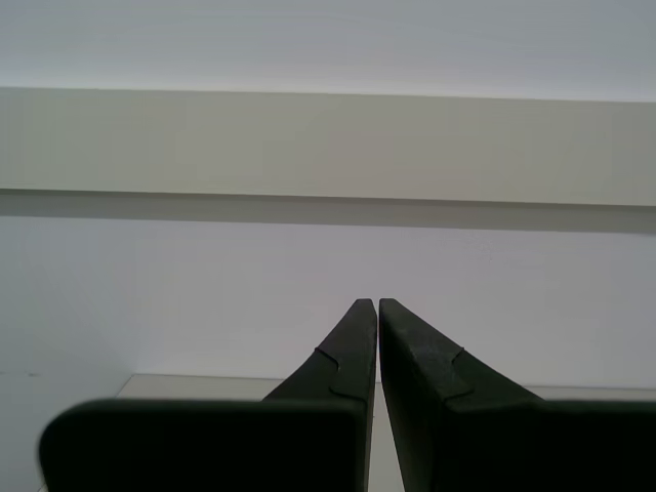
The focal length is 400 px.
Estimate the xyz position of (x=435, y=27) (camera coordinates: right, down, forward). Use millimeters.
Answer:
(114, -254, 454)

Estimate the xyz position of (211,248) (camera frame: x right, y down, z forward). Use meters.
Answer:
(-0.166, -0.003, 0.546)

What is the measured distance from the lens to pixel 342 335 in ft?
0.264

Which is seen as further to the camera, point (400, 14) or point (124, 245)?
point (124, 245)

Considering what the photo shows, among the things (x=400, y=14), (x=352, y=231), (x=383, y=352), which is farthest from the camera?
(x=352, y=231)

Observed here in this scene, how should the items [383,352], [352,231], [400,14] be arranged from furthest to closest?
1. [352,231]
2. [400,14]
3. [383,352]

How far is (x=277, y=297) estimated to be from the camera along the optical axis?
570 millimetres

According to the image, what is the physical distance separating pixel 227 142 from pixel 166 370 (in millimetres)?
365

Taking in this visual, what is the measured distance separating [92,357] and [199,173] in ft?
1.129

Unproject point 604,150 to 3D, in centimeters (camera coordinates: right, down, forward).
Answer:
(32.1, -12.0, 47.4)

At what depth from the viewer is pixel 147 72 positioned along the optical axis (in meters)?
0.468

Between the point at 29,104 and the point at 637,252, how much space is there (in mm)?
786

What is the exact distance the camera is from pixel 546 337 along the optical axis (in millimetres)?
589

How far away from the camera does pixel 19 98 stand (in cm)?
45.6

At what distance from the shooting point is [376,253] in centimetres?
54.7

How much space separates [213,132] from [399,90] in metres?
0.223

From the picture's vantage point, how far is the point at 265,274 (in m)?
0.558

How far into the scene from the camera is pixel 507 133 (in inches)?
18.41

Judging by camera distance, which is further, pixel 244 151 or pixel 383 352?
pixel 244 151

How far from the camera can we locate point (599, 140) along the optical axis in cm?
47.1

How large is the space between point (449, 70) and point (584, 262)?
0.320 metres

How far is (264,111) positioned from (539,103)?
1.029ft
